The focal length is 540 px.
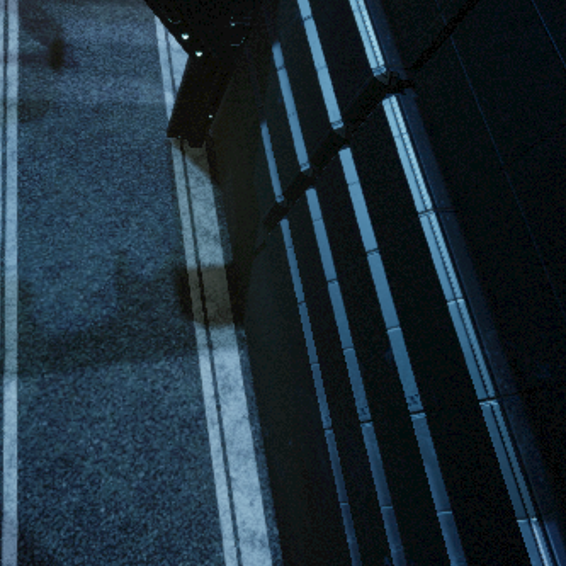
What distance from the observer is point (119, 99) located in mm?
10446

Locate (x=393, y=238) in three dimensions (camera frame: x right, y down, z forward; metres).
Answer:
(1.00, -0.43, 4.97)

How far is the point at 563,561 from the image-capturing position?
3.98m

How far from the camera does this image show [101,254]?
9462 millimetres

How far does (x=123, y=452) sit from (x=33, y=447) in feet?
4.24

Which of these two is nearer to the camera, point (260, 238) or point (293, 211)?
point (293, 211)

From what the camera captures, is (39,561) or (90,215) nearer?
(39,561)

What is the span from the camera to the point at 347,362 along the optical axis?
606cm

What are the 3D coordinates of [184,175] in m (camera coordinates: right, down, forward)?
(-1.94, -2.14, 10.45)

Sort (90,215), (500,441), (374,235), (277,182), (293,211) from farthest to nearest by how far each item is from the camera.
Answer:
(90,215) > (277,182) > (293,211) > (374,235) > (500,441)

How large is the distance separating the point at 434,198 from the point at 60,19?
31.7 feet

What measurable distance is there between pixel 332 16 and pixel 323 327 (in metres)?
3.49

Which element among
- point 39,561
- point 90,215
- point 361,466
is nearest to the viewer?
point 361,466

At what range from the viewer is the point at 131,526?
8.54 m

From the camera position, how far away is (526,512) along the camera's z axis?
4034 mm

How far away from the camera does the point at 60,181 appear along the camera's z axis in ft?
31.4

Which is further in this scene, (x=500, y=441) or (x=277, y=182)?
(x=277, y=182)

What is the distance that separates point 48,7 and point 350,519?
10.8 metres

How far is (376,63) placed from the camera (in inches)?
194

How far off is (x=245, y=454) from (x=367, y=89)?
21.1 ft

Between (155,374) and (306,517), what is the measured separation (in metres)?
3.15

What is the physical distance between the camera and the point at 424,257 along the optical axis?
460cm

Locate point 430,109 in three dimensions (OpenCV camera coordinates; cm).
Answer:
(128, -152, 458)
